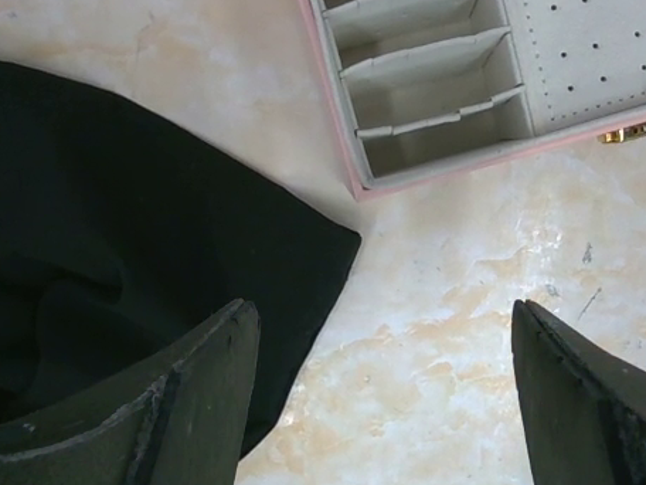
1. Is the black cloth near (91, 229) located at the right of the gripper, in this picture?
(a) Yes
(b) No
(b) No
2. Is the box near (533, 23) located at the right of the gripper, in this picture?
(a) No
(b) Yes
(b) Yes
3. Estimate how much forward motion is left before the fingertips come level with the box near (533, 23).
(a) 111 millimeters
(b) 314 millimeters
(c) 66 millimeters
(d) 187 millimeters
(a) 111 millimeters
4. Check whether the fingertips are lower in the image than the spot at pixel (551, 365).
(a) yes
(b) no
(b) no
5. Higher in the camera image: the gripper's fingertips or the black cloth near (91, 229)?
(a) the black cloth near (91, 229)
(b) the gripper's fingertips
(a) the black cloth near (91, 229)
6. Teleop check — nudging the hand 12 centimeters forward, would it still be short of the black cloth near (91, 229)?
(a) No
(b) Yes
(a) No
